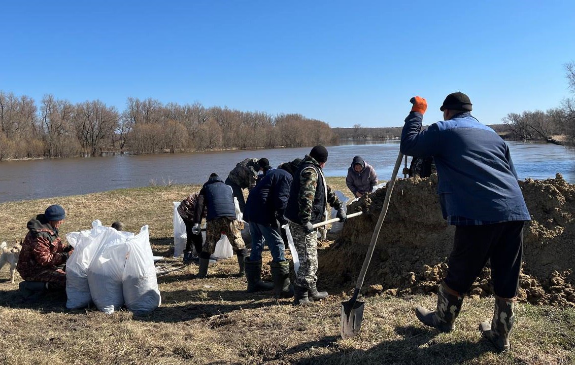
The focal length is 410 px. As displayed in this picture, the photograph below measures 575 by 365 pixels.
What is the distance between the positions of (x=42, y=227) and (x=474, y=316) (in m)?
4.55

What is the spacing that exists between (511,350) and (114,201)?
12.4 m

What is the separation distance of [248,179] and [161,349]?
14.6ft

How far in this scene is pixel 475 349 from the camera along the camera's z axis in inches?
112

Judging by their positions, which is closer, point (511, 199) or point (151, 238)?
point (511, 199)

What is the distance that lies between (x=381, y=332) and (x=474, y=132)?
1.66m

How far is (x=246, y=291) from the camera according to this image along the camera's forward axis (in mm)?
5035

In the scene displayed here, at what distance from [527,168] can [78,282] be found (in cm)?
2852

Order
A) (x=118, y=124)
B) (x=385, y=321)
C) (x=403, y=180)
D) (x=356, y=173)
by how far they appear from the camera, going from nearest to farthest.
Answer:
1. (x=385, y=321)
2. (x=403, y=180)
3. (x=356, y=173)
4. (x=118, y=124)

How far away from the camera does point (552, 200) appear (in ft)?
14.4

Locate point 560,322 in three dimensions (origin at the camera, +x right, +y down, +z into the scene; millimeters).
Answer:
(2113, 1082, 3174)

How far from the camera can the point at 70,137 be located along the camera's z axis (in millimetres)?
51844

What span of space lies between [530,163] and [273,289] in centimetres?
3076

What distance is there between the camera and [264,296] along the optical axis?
4754 millimetres

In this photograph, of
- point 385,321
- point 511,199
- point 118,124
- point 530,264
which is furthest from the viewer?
point 118,124

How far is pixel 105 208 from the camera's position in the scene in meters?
11.9

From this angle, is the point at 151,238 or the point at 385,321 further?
the point at 151,238

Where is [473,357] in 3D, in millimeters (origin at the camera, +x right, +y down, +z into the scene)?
(1259, 1182, 2771)

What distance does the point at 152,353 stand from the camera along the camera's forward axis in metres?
3.18

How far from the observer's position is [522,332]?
3.02m

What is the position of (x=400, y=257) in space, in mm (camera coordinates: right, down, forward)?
(1332, 887, 4824)

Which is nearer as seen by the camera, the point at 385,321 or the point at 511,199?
the point at 511,199

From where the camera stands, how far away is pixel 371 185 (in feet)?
25.6
